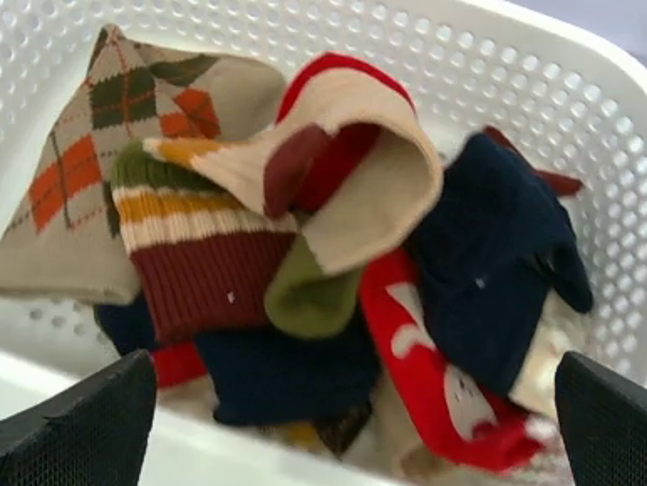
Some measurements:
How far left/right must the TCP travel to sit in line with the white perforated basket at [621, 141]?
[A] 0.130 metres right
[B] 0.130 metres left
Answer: [A] 0.130 metres right
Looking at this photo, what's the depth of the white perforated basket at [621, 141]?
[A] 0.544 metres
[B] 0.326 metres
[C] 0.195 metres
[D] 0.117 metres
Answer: [B] 0.326 metres
